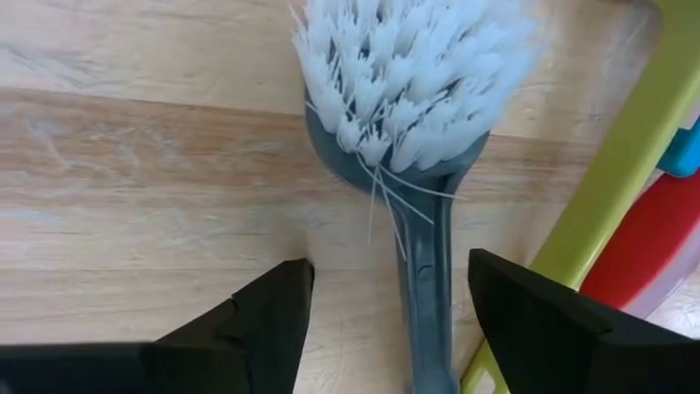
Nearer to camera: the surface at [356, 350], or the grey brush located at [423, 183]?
The grey brush located at [423, 183] is the nearer one.
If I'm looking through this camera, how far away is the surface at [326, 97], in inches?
I'd estimate 3.1 in.
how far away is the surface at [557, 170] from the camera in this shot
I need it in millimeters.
The depth is 106 mm.
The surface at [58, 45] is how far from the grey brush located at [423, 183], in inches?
That's roughly 3.3 in.
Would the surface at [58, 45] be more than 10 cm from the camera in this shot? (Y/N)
N
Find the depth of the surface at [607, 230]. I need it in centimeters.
Maybe 9.6 cm.
